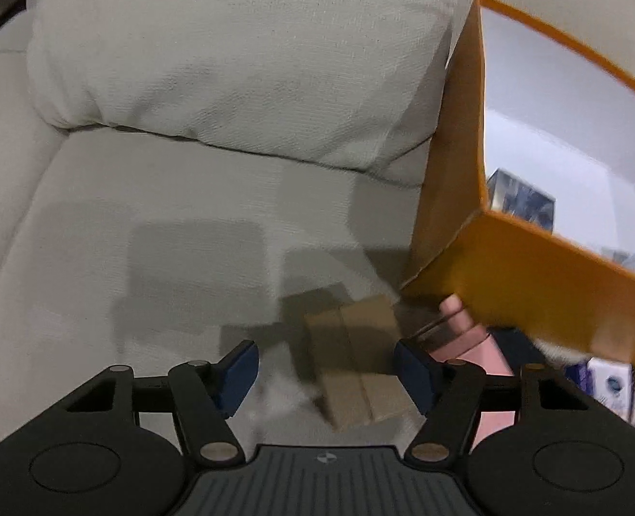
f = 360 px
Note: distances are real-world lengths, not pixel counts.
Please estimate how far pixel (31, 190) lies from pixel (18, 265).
86mm
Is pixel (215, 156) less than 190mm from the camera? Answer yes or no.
no
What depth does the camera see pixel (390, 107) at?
230mm
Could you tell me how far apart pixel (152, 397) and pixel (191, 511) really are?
51mm
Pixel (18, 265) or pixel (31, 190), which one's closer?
pixel (18, 265)
